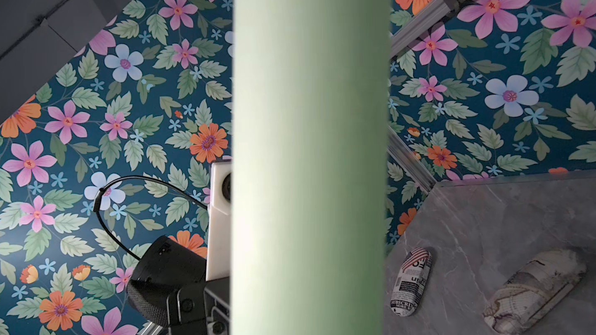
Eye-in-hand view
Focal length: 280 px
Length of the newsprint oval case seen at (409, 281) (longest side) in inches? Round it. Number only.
6
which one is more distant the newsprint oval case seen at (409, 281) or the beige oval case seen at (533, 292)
newsprint oval case
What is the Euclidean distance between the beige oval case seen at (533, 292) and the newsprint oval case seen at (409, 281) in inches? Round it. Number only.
9
